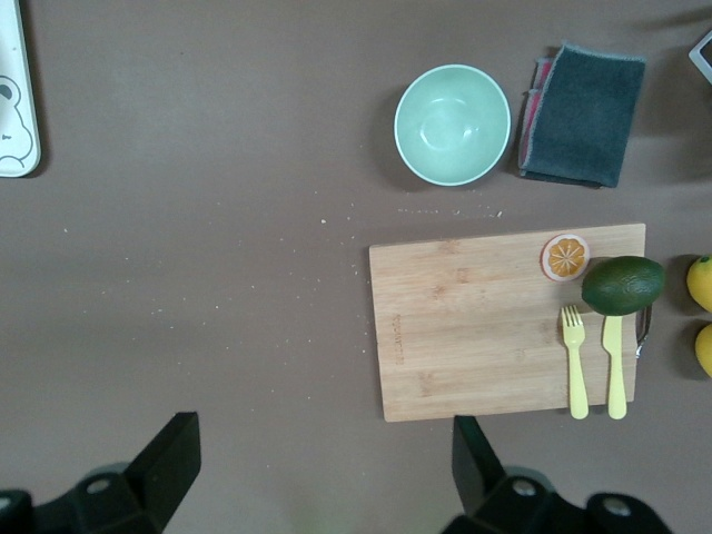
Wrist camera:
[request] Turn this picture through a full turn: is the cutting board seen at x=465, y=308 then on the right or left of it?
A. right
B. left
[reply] A.
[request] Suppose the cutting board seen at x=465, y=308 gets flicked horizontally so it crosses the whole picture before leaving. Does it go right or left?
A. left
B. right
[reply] A.
